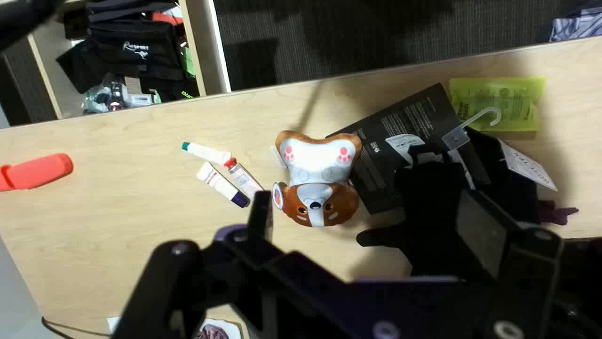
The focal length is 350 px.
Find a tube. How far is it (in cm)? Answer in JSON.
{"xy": [208, 174], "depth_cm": 50.1}
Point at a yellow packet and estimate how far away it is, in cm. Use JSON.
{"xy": [510, 94], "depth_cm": 38.2}
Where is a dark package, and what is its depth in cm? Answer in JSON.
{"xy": [421, 116], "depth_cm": 38.2}
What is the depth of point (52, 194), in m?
0.588
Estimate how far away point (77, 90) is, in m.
0.715
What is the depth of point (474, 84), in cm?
39.0
